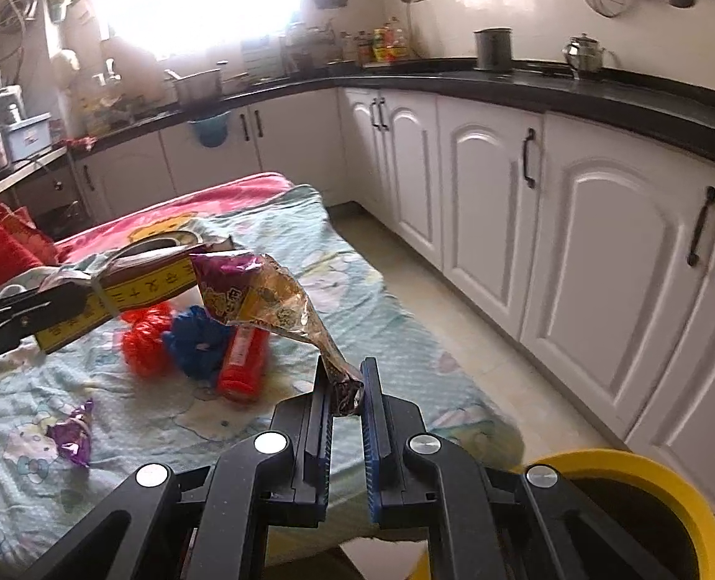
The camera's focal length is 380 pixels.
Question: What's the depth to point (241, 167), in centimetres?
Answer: 161.7cm.

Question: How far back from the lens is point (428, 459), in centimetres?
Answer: 7.6cm.

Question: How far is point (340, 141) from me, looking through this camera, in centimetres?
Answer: 173.3cm.

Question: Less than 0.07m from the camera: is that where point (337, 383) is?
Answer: No.

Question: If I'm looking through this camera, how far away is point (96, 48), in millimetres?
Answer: 1413mm.

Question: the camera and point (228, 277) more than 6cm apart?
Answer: Yes.

